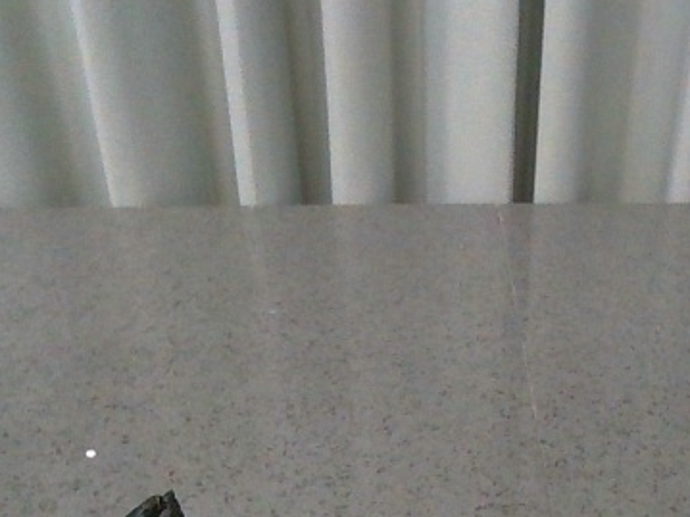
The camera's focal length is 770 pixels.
Estimate how far from the lens pixel (673, 394) is. Reply in plain English.

The distance from the camera to pixel (673, 394) comes out to 38.4 centimeters.

If you measured from the camera, how much farther would pixel (471, 175) be than pixel (221, 512)? Reply in plain English.

The front-to-back separation from pixel (221, 512) back to pixel (471, 175) is 35.7 centimeters.

Which is more close to camera, pixel (552, 387) or pixel (135, 147)? Reply in plain English.

Looking at pixel (552, 387) and pixel (135, 147), the camera sits closer to pixel (552, 387).

From where this photo was taken, how far away is pixel (416, 162)? Reply in plain English.

Seen from the camera, pixel (416, 162) lies at a depth of 70.6 centimeters.

How far away does pixel (660, 89) sit from the point where this was shot? Reply in plain English.

The distance from the camera to pixel (660, 89) is 64.5 centimeters.

What is the Euclidean distance between pixel (552, 387) and pixel (135, 147)? Reply in plain English.

The segment joining pixel (552, 387) and pixel (135, 147) has a length of 44.1 centimeters.

